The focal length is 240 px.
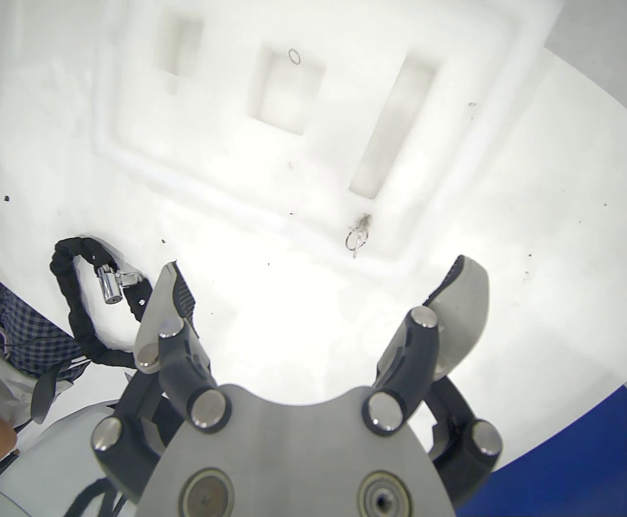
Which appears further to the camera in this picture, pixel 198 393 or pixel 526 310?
pixel 526 310

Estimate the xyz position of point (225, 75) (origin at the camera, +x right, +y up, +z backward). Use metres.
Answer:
(-0.058, 0.130, -0.170)

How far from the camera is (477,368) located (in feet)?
0.787

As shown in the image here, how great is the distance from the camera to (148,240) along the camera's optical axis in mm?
280

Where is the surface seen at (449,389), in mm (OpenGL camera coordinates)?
(53, -50, -80)

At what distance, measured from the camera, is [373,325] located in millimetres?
252

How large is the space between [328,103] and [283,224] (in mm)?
95

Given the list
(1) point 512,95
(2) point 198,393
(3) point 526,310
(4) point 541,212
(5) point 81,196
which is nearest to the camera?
(2) point 198,393

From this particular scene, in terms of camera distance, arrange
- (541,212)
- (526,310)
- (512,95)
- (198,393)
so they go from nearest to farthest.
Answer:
(198,393) < (512,95) < (541,212) < (526,310)

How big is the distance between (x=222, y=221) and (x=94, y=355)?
332 millimetres

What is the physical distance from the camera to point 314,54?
0.504 feet

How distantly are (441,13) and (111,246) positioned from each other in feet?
1.313

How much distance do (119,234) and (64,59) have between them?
0.659 feet

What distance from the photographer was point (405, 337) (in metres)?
0.076

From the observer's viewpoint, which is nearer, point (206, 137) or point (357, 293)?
point (206, 137)

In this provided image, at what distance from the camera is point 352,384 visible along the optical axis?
287mm

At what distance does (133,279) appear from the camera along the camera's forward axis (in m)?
0.292

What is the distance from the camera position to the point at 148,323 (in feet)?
0.294

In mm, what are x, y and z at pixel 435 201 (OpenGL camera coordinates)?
(96, 34, -165)

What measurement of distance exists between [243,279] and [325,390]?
18.2cm

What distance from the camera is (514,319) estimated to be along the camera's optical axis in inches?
8.38
